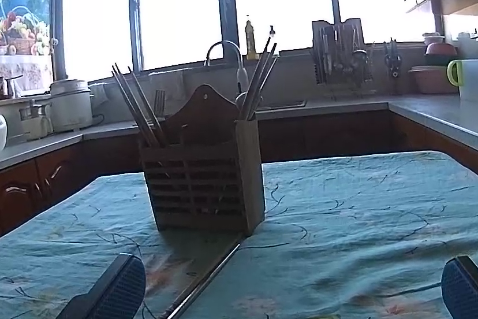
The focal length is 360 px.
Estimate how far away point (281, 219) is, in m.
0.462
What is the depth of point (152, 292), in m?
0.300
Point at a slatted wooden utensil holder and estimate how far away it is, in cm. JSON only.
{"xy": [205, 177], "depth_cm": 42.1}
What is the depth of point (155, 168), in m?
0.437
